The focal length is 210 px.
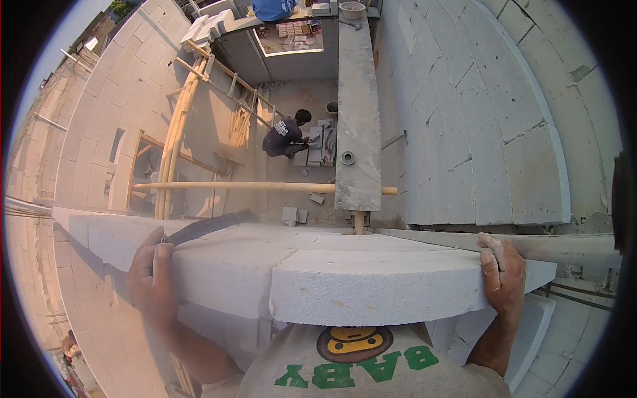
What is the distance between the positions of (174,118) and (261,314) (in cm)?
235.6

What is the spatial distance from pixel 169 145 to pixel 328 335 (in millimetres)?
2256

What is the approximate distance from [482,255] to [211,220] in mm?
487

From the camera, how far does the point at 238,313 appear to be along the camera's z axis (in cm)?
22.8

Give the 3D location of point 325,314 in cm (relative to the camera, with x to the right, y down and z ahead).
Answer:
(0.9, 13.6, 22.5)

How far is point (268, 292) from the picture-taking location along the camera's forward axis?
231mm

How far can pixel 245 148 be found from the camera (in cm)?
365.4

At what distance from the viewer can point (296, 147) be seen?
2.76 m

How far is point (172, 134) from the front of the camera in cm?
167.6

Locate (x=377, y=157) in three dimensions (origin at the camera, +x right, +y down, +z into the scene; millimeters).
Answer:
(398, -308, 1316)

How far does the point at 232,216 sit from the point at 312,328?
0.32 metres

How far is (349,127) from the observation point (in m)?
1.36

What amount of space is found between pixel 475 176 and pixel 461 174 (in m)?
0.10

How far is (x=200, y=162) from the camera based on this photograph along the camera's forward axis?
2.98 meters

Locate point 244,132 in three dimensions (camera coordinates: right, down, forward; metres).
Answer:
(-1.456, -1.409, 3.671)

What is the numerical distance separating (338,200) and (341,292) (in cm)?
108.1

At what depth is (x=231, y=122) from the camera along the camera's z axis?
3.57m

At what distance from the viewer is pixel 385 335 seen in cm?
23.5
